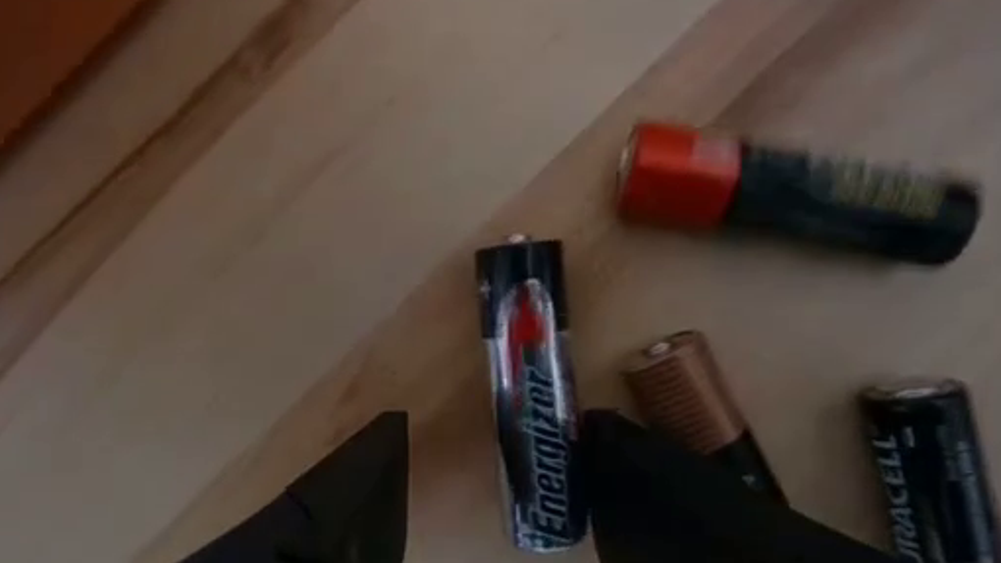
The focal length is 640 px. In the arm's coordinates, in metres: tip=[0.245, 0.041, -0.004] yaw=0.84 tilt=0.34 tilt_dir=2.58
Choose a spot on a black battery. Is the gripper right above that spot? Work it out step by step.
Black battery: pixel (530, 420)
Spot straight below the gripper: (490, 440)
Gap right in the picture ≈ 0.006 m
Gap up in the picture ≈ 0.004 m
Picture right, in the arm's axes = (cos(yaw), sin(yaw)) = (cos(0.84), sin(0.84)) = (0.667, 0.745)
Picture up, in the arm's axes = (-sin(yaw), cos(yaw)) = (-0.745, 0.667)
Move = gap right × picture right + gap up × picture up = 0.006 × (0.667, 0.745) + 0.004 × (-0.745, 0.667) = (0.001, 0.007) m
New position = tip + move = (0.245, 0.041) + (0.001, 0.007) = (0.246, 0.048) m
Length of the move = √(0.001² + 0.007²) = 0.007 m
Lined up (within 0.02 m)? 0.007 < 0.02, so yes
